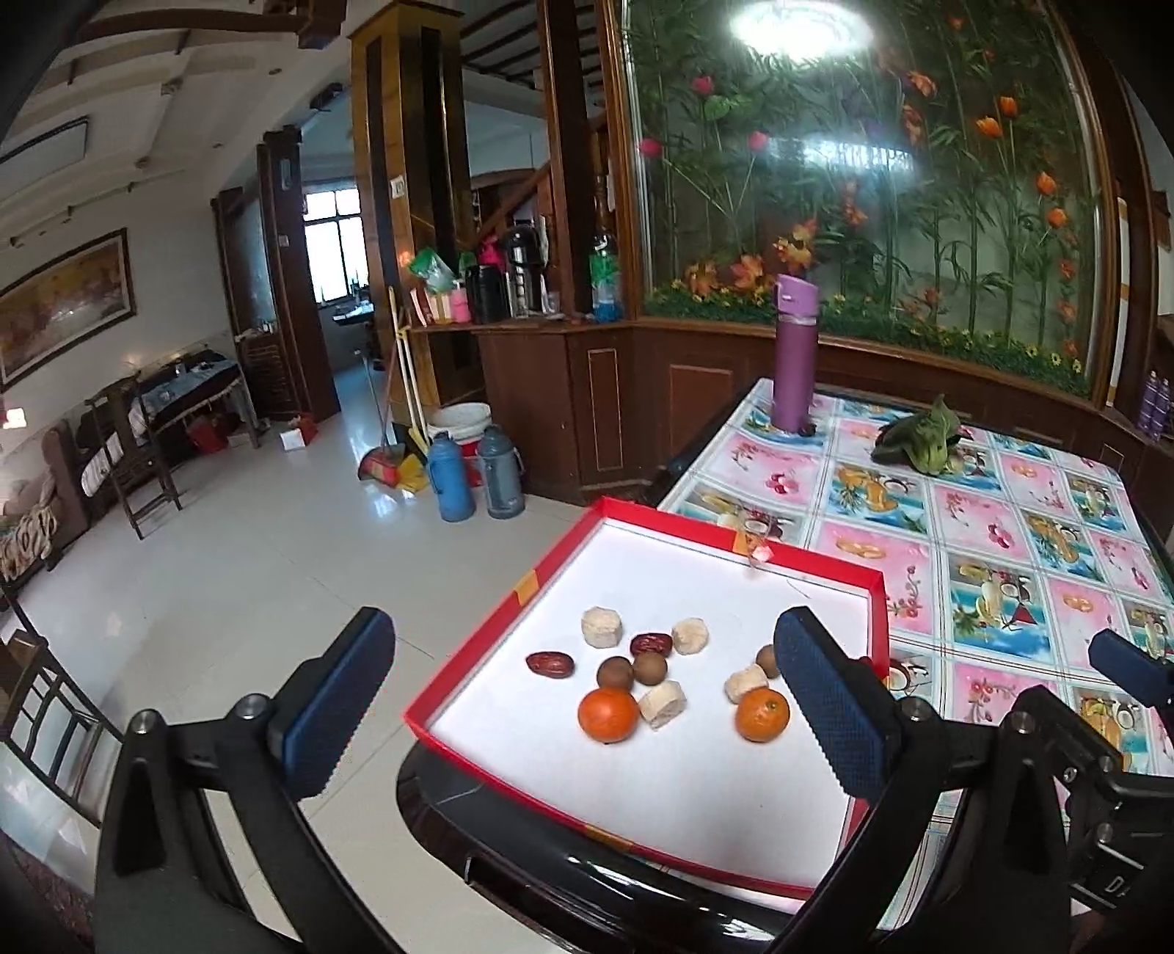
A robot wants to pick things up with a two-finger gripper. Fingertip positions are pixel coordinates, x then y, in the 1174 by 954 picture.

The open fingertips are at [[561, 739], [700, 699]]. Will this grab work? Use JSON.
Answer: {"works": true}

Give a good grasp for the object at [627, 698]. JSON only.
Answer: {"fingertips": [[558, 733], [701, 697]]}

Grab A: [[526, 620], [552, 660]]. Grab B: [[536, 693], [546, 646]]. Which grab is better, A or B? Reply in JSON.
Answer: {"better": "B", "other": "finger_hits_object"}

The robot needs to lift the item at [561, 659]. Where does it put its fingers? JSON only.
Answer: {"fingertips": [[547, 691], [551, 649]]}

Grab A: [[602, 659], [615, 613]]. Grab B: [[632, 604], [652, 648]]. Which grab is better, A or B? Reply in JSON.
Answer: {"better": "A", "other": "misses"}

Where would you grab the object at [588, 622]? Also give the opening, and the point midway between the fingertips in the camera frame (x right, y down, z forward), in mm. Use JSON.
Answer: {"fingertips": [[575, 650], [624, 617]], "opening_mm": 46, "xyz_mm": [13, 104, 302]}

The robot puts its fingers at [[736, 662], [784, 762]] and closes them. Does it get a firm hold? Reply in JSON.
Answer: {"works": true}

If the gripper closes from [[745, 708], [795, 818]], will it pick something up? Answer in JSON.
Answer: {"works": false, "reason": "finger_hits_object"}

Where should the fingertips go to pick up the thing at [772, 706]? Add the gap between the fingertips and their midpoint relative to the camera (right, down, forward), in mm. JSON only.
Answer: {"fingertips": [[705, 732], [792, 693]], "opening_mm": 64, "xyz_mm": [102, 139, 235]}

